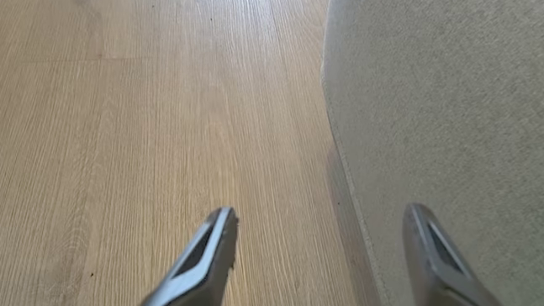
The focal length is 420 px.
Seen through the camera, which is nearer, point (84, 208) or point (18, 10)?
point (84, 208)

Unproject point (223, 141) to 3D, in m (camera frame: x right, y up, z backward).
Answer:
(-0.058, 0.014, -0.513)

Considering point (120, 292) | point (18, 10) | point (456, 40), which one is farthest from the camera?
point (18, 10)

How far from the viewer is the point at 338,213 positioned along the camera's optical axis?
453 millimetres

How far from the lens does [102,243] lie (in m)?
0.439

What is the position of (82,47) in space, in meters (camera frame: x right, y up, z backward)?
(-0.266, 0.149, -0.611)

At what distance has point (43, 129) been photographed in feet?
1.722

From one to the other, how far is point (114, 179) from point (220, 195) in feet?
0.394

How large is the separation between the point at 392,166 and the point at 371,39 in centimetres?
8.4

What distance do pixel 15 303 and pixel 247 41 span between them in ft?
1.399

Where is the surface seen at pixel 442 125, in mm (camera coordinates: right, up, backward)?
(81, 13, -191)

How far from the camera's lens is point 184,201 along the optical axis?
0.465 meters

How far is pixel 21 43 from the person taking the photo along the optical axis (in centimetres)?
61.5

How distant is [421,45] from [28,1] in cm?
67.4

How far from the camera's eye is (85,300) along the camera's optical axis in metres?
0.405

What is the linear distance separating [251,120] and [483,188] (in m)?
0.388

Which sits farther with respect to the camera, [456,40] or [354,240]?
[354,240]

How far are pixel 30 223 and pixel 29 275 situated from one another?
0.058 m

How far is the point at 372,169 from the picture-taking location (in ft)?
0.919

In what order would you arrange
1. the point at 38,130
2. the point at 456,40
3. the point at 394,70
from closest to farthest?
1. the point at 456,40
2. the point at 394,70
3. the point at 38,130

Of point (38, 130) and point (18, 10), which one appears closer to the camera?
point (38, 130)

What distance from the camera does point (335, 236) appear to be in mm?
438

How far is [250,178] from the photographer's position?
48.1 cm
